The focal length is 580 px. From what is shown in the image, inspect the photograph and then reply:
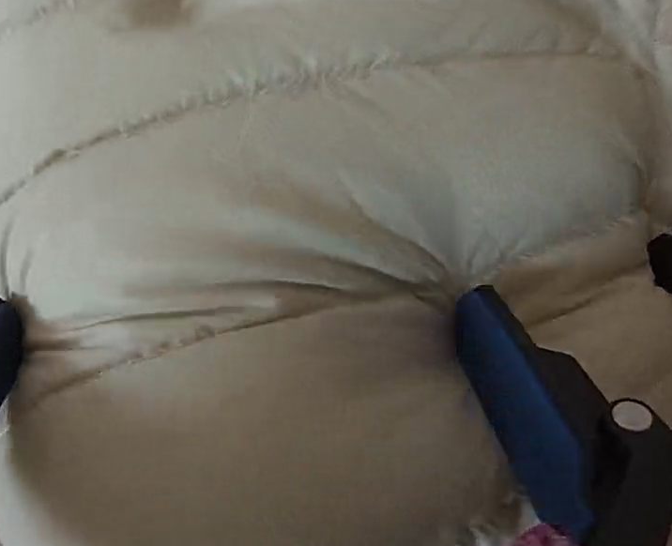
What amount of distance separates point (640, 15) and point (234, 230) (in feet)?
0.56

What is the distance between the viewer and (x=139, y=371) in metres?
0.09

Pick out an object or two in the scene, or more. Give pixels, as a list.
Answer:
- cream quilted puffer jacket (301, 207)

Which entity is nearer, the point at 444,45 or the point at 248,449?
the point at 248,449

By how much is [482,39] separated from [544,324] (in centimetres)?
6.7

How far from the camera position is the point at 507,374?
9.6 centimetres

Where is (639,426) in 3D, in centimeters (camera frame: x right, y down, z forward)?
(4.6, 2.5, 7.7)

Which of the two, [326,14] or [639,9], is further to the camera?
[639,9]

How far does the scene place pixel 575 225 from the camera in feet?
0.42

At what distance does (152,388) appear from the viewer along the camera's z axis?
87 mm

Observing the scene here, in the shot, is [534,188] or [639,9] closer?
[534,188]

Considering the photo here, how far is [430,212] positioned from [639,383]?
0.220 feet

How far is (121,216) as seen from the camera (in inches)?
3.70

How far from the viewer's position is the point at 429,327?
0.359 ft

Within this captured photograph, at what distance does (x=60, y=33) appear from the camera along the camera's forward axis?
4.43 inches

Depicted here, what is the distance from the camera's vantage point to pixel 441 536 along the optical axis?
3.71 inches

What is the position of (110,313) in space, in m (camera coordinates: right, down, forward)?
(-0.037, 0.008, 0.092)

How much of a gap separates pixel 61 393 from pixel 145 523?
0.089 feet
